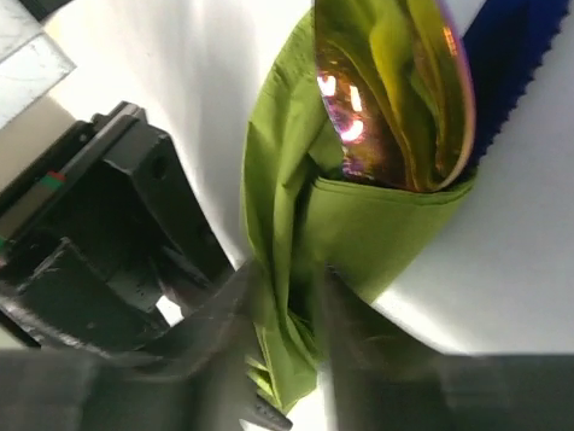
> aim check on the napkin @ (298, 222), tolerance 0.04 m
A: Yes
B: No
A
> Is the dark blue serrated knife @ (533, 18) sitting left or right of the fingertips?
A: left
B: right
B
